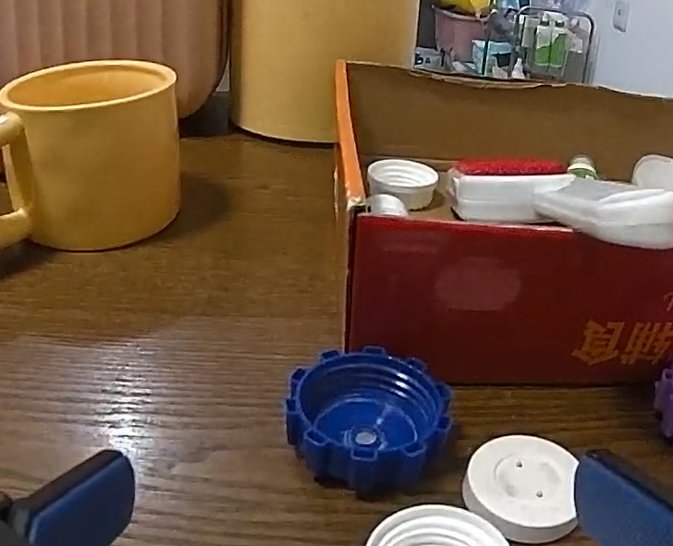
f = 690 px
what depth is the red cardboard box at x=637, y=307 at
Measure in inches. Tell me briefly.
The camera is 9.5 inches from the red cardboard box at x=637, y=307.

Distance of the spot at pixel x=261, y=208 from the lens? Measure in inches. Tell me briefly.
The spot at pixel x=261, y=208 sits about 15.5 inches away.

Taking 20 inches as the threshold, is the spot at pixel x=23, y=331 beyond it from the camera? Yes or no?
no

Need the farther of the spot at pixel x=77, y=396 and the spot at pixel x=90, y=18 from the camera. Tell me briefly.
The spot at pixel x=90, y=18 is more distant.

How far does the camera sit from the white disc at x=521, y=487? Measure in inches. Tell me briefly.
About 8.1 inches.

